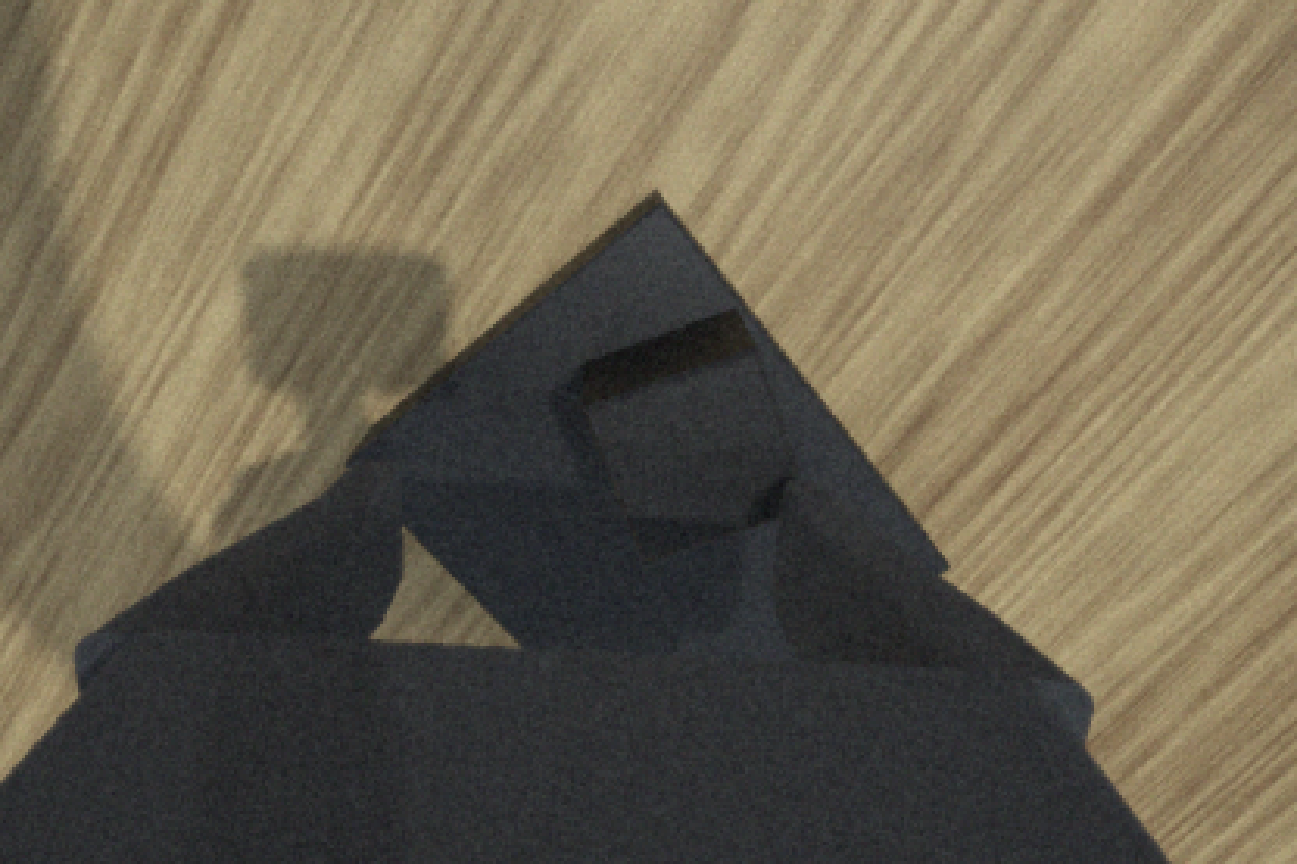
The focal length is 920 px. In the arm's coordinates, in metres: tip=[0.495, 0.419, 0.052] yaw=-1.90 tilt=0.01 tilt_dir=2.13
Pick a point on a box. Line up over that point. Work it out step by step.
Box: pixel (550, 494)
Spot straight below the gripper: (594, 456)
Error right in the picture ≈ -0.009 m
Error up in the picture ≈ -0.008 m
Picture right, in the arm's axes = (cos(yaw), sin(yaw)) = (cos(-1.90), sin(-1.90)) = (-0.323, -0.946)
Picture up, in the arm's axes = (-sin(yaw), cos(yaw)) = (0.946, -0.323)
Move = error right × picture right + error up × picture up = -0.009 × (-0.323, -0.946) + (-0.008) × (0.946, -0.323) = (-0.005, 0.011) m
Target = tip + move = (0.495, 0.419) + (-0.005, 0.011) = (0.490, 0.430) m
Distance to move = √((-0.005)² + 0.011²) = 0.012 m
Lined up before the move (within 0.02 m)? 0.012 < 0.02, so yes
